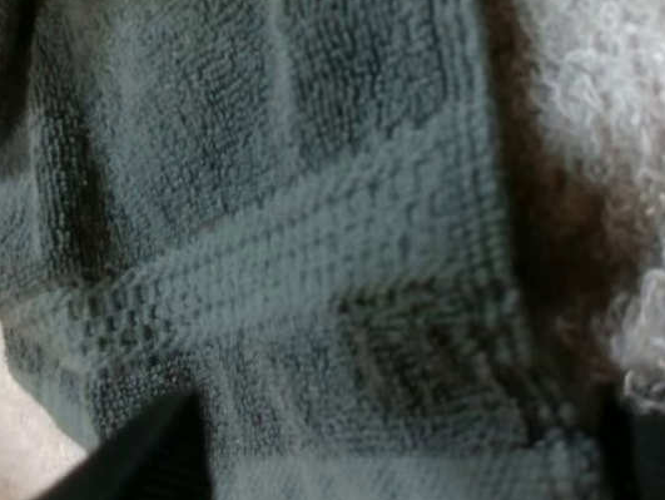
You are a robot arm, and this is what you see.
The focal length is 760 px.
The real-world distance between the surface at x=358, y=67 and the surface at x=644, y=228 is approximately 5.7 cm.
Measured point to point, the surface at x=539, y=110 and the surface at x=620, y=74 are 1.4 cm apart.
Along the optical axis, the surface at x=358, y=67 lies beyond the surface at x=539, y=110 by 2.1 cm.
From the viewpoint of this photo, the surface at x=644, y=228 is 10.8 cm away.
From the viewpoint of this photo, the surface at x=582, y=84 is 11.1 cm away.
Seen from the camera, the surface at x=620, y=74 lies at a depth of 10.6 cm.
